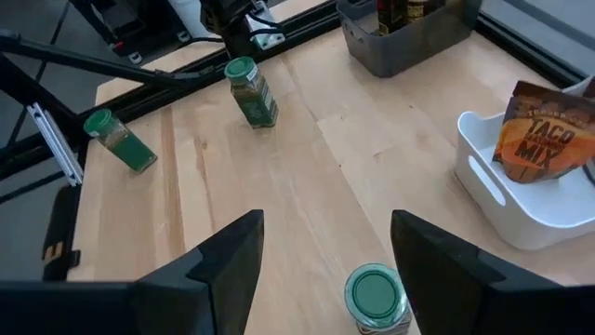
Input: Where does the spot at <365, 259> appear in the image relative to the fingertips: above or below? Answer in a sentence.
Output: The spot at <365, 259> appears below the fingertips in the image.
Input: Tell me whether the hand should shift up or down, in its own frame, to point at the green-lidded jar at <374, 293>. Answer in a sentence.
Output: The gripper should go down.
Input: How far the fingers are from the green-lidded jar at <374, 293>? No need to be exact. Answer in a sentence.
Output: I'd put it at 5 in.
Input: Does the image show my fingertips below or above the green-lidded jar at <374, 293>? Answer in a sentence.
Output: The fingertips appear above the green-lidded jar at <374, 293> in the image.
